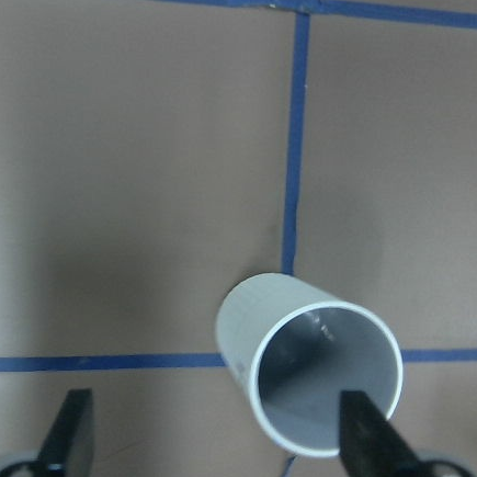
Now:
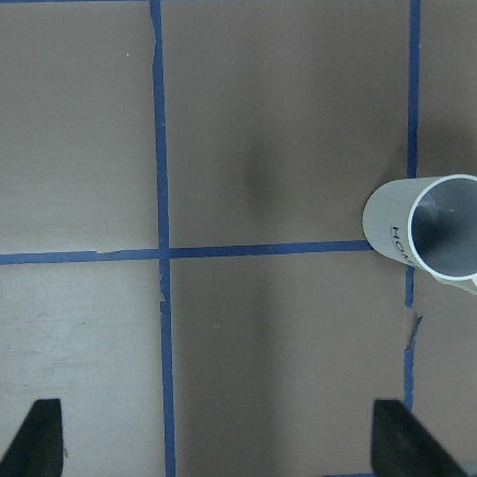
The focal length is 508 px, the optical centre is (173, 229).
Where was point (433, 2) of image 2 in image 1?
[328, 25]
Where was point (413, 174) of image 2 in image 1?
[290, 267]
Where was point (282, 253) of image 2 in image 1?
[99, 369]
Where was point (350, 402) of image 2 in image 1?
out of view
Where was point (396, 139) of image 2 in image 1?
[267, 215]
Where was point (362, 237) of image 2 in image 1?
[215, 349]
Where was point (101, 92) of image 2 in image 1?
out of view
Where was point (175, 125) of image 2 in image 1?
out of view
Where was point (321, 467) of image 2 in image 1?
out of view
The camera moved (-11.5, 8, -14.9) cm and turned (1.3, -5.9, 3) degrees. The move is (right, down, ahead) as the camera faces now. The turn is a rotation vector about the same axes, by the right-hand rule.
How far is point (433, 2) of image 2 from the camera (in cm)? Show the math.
In image 1: (328, 25)
Lens distortion: small
Corrected for the turn = (328, 25) rotated by (-1.3, 5.9, -3) degrees = (374, 22)
Disparity in x = 374 - 433 = -59 px
Pixels from centre = 374 - 173 = 201 px
Depth = (focal length × move right - pixels from centre × move ahead) / disparity = (508 × (-11.5) - 201 × (-14.9)) / (-59) = (-5842 - (-2994.9)) / (-59) = -2847.1 / (-59) = 48.3 cm
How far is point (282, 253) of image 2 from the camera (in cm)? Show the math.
In image 1: (99, 369)
Lens distortion: small
Corrected for the turn = (99, 369) rotated by (-1.3, 5.9, -3) degrees = (159, 382)
Disparity in y = 382 - 253 = 129 px
Pixels from centre = 382 - 229 = 153 px
Depth = (focal length × move down - pixels from centre × move ahead) / disparity = (508 × 8 - 153 × (-14.9)) / 129 = (4064 - (-2279.7)) / 129 = 6343.7 / 129 = 49.2 cm
